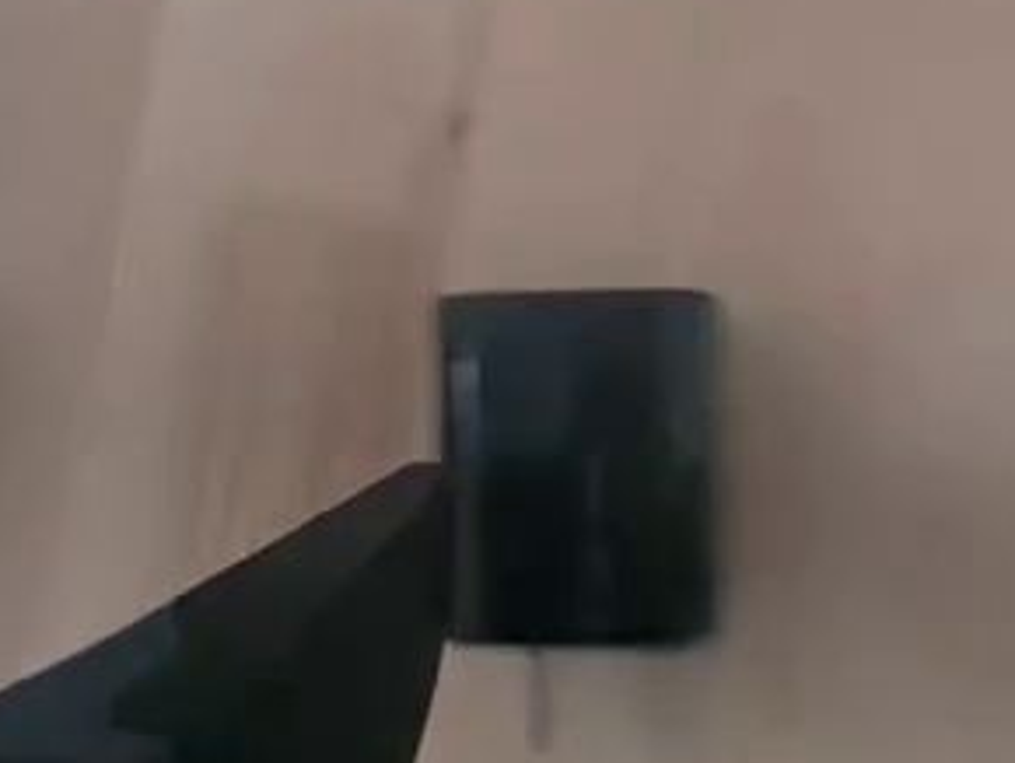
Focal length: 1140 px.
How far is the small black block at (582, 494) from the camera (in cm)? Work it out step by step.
Actual size ≈ 3.6 cm
Edges: (578, 293), (586, 647)
Size in pixels = √((586 − 578)² + (647 − 293)²) = 354 px
Depth = focal length × actual size / size in pixels = 1140 × 3.6 / 354 = 11.6 cm
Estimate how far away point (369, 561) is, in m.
0.085
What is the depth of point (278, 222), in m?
0.154
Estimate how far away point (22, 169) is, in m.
0.158
